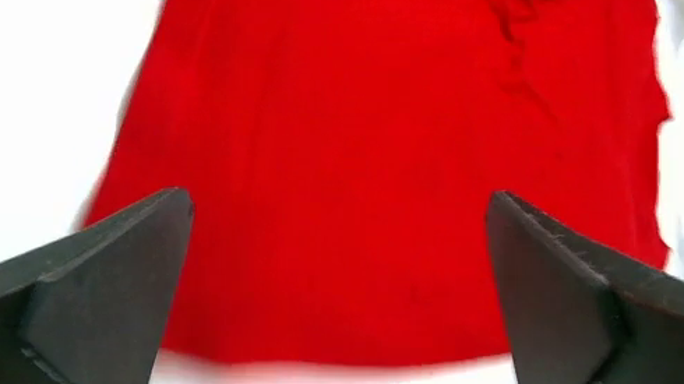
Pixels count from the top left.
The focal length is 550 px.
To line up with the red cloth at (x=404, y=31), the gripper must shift right.
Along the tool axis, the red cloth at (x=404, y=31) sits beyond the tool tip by 8in.
